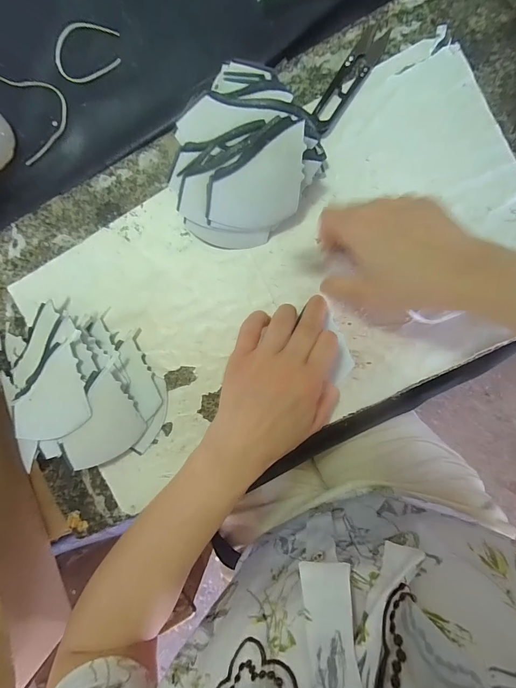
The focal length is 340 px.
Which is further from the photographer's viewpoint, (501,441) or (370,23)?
(501,441)

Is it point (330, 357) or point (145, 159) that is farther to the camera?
point (145, 159)

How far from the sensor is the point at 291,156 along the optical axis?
0.844 feet

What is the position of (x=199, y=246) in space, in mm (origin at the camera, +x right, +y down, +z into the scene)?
(-53, -89, 313)

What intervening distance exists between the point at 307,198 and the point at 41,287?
0.263 metres

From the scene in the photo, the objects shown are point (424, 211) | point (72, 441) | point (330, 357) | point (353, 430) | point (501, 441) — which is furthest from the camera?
point (501, 441)

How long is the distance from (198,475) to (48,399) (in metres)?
0.151

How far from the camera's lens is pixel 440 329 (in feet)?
0.971

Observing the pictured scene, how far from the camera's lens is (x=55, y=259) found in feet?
1.075

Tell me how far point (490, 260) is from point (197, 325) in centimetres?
22.8

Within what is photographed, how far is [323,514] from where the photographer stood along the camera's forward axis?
34.2 cm

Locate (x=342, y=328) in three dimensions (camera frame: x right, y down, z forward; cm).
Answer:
(7.5, -1.4, 30.6)

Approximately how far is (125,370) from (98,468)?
0.101m

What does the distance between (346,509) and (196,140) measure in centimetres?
36.9

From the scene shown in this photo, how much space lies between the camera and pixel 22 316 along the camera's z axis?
336 mm

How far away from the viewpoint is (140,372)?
1.046 feet

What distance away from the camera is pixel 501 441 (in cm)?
105.5

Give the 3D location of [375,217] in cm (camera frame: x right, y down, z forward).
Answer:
(7.9, -8.5, 23.2)

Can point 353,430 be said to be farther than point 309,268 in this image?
Yes

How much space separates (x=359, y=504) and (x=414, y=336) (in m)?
0.188

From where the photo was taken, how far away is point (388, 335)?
0.303 meters

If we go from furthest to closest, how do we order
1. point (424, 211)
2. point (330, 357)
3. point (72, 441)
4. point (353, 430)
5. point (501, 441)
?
1. point (501, 441)
2. point (353, 430)
3. point (72, 441)
4. point (330, 357)
5. point (424, 211)

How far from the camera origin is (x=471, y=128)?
287 mm
